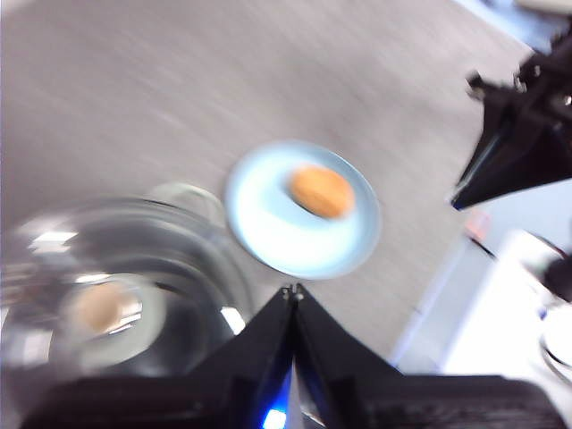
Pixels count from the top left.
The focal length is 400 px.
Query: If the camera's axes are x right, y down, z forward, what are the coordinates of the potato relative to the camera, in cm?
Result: (3.9, -3.1, 53.3)
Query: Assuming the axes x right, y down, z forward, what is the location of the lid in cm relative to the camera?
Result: (-13.1, 6.1, 30.6)
